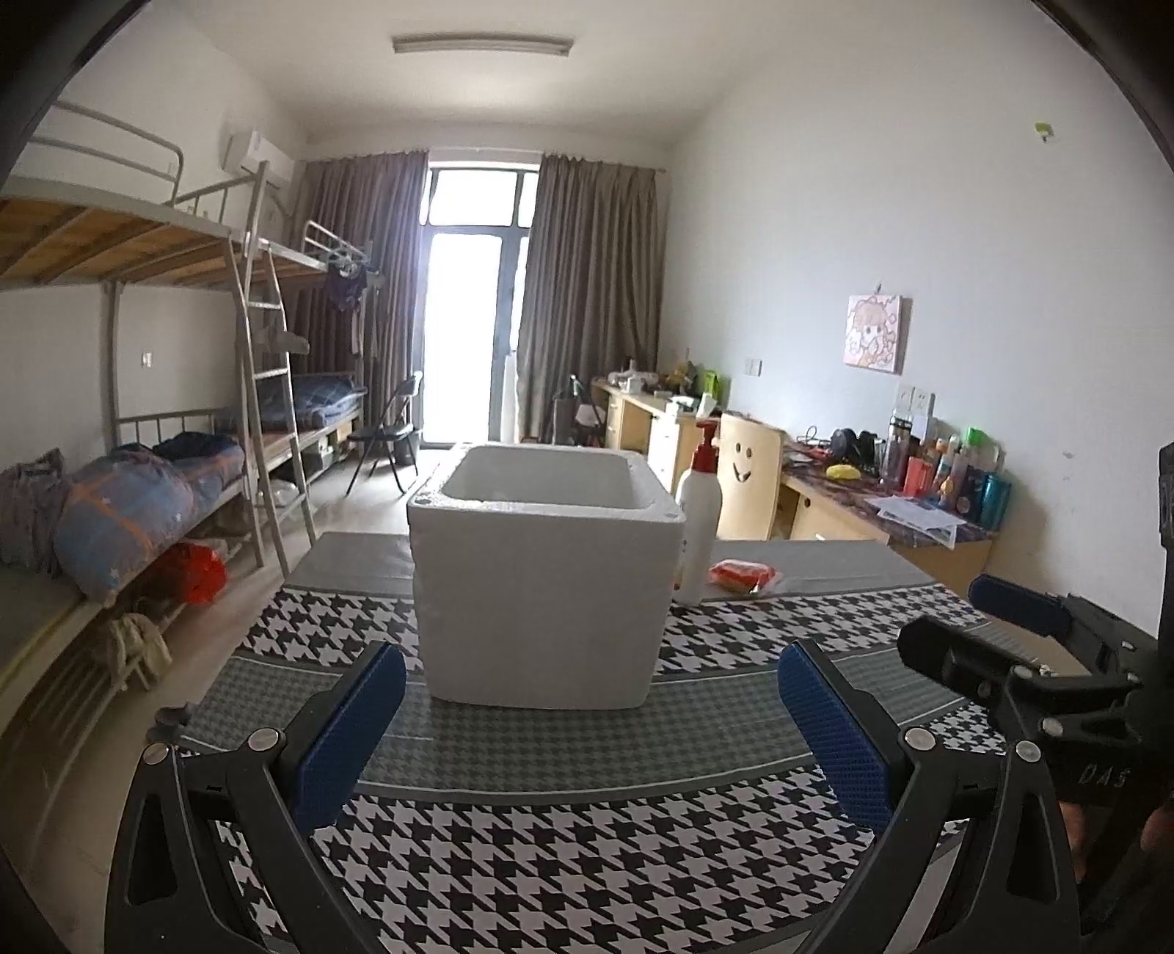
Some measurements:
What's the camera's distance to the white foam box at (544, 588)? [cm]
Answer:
About 27.2 centimetres
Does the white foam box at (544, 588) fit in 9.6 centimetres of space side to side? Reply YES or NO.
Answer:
NO
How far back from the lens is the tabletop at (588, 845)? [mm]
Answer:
About 209 millimetres
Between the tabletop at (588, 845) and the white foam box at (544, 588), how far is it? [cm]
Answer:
About 16.0 centimetres
